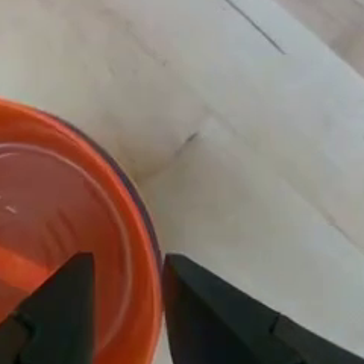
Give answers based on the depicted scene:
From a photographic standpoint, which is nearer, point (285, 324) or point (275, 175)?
point (285, 324)

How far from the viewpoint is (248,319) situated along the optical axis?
0.077 meters

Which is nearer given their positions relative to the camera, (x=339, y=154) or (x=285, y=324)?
(x=285, y=324)

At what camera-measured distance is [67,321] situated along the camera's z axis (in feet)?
0.231

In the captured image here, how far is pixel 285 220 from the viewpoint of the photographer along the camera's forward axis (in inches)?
7.50

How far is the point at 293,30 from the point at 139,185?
0.079m

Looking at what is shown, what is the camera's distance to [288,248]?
191 millimetres

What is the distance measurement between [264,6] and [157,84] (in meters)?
0.047

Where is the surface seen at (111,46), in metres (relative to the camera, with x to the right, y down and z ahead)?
(-0.028, -0.053, 0.192)

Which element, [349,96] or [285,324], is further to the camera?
[349,96]

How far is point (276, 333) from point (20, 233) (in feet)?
0.389

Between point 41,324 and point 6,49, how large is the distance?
0.513 feet

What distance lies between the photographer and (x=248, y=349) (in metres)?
0.066

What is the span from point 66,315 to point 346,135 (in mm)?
143

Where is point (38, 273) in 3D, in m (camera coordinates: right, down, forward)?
(-0.051, 0.033, 0.169)

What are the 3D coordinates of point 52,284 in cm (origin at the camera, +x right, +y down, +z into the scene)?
(-2.3, 1.8, 8.5)

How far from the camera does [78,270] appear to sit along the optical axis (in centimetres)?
9.3

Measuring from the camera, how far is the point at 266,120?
190 mm

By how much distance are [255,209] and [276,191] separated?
1.0cm

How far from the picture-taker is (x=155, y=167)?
7.59 inches

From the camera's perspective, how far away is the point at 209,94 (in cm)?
19.1
